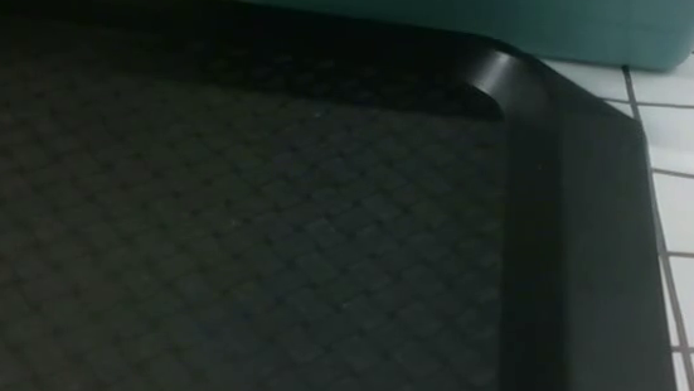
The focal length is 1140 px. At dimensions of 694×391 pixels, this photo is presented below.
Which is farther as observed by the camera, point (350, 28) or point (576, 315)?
point (350, 28)

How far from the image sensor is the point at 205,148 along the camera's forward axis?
1.185 feet

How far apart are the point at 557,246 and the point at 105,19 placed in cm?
18.4

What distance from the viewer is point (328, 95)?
390 millimetres

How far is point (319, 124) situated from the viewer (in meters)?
0.377

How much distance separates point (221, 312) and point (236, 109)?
0.095 m

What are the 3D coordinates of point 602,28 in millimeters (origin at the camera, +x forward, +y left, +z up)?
(415, -94, 62)

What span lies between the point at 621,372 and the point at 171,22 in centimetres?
21.2

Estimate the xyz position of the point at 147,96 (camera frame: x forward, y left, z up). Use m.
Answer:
(0.380, 0.064, 0.032)

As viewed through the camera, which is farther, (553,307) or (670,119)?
(670,119)

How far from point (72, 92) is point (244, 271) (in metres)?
0.101

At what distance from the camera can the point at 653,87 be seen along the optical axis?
0.423m

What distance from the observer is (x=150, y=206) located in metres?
0.337

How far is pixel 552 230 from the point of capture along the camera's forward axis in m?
0.324

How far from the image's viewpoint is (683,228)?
1.172 feet

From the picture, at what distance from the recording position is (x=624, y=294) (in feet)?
0.964

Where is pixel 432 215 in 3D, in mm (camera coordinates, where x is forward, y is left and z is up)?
(345, -26, -6)

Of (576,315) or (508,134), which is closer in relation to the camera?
(576,315)

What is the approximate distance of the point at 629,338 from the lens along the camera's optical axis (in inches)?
11.07

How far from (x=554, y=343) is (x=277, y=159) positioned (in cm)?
11.5

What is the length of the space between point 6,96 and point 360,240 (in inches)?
4.94
